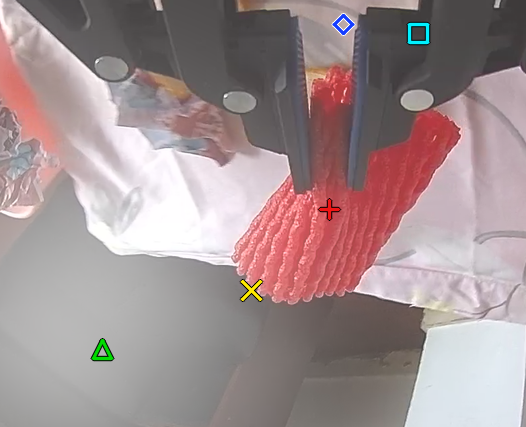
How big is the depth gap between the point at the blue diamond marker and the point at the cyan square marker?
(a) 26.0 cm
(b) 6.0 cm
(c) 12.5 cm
c
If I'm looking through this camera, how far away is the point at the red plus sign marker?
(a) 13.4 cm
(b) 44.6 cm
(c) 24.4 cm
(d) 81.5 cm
a
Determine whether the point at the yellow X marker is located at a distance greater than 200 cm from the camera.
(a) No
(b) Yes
a
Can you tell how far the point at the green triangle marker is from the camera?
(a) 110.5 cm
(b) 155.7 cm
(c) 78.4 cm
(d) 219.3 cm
a
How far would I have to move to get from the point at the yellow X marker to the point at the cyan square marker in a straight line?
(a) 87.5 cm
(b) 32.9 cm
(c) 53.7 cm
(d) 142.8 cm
a
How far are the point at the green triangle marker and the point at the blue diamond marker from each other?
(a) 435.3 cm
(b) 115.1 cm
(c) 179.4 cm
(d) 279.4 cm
b
